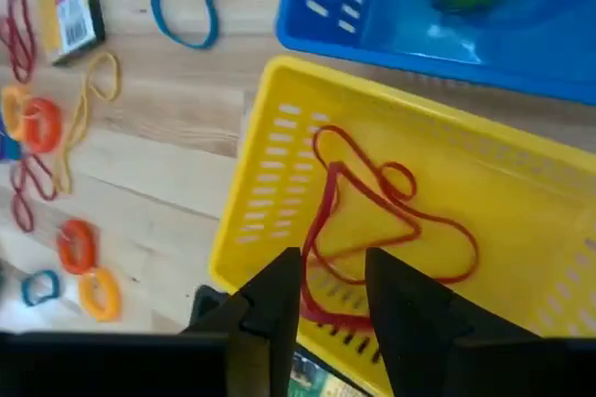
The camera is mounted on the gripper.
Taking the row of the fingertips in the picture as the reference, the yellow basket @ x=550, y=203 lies above it.
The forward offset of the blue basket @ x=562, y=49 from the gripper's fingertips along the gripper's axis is 6.6 cm.
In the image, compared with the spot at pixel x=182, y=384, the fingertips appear higher.
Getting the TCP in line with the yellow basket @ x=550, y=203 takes 9.7 cm right and 0.1 cm up.
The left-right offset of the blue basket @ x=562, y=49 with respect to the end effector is 9.9 cm right.
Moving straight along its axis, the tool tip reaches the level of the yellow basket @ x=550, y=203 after 4.7 cm.
